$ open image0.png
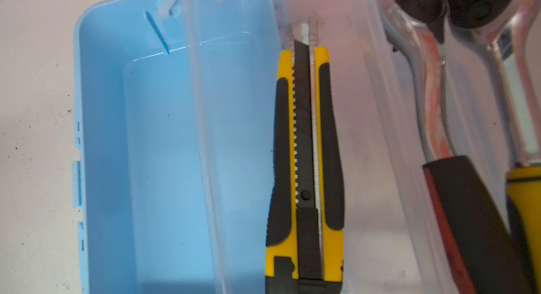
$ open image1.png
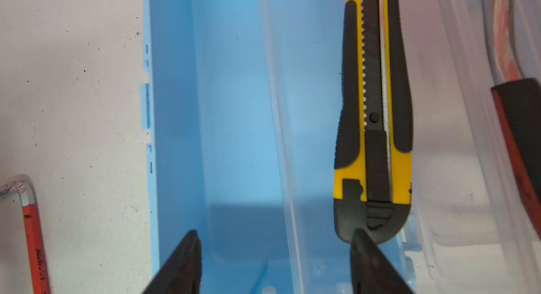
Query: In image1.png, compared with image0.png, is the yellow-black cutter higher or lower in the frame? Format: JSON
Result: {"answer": "higher"}
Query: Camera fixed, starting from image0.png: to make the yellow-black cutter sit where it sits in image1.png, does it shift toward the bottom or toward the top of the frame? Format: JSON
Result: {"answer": "toward the top"}
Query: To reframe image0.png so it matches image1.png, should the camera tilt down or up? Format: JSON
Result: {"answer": "down"}
